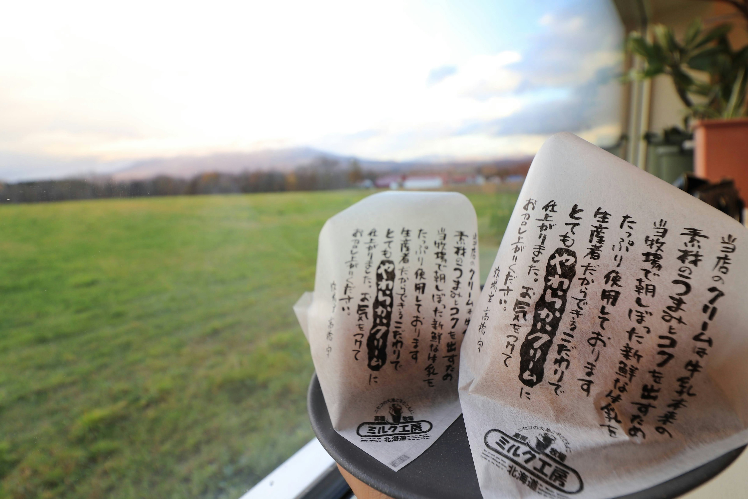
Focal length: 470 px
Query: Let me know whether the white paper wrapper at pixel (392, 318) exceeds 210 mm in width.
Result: no
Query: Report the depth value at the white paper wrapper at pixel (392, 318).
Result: approx. 24 cm
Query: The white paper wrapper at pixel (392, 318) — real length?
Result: approx. 14 cm
